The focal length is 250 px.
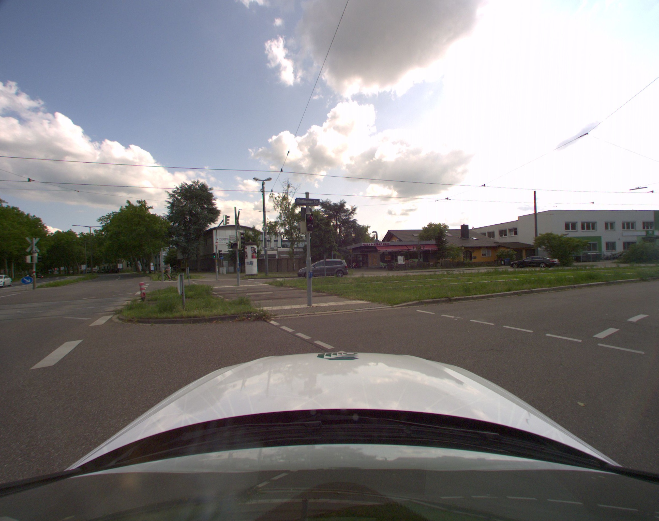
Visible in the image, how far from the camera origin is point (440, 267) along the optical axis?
113ft

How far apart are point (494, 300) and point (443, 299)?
1671 millimetres

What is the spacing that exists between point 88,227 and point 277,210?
49209 mm

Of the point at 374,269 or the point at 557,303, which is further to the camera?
the point at 374,269

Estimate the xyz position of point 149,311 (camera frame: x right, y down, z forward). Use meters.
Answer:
(-5.57, 1.56, 7.45)

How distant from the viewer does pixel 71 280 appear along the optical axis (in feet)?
105

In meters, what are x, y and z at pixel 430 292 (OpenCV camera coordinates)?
(3.73, 1.28, 9.51)

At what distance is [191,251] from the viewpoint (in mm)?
45550

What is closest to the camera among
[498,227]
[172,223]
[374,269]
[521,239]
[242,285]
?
[242,285]

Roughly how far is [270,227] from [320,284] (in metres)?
21.4

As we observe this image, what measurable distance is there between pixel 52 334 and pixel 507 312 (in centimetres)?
1107

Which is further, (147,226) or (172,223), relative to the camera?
(172,223)

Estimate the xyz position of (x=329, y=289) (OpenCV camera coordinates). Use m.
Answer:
(-0.22, 1.53, 12.72)

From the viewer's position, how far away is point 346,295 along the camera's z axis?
31.9 ft

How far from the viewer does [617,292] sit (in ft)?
29.7

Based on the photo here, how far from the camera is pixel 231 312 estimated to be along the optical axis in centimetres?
650

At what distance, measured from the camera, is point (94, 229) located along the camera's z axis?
65778 millimetres

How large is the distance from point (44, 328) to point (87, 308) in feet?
13.3

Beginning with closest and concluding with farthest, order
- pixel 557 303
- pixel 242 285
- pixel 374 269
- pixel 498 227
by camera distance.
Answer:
pixel 557 303 → pixel 242 285 → pixel 374 269 → pixel 498 227

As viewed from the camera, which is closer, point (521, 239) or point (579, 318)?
point (579, 318)

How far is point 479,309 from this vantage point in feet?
22.9

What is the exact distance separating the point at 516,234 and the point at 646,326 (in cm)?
5588

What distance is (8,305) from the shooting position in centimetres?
1132
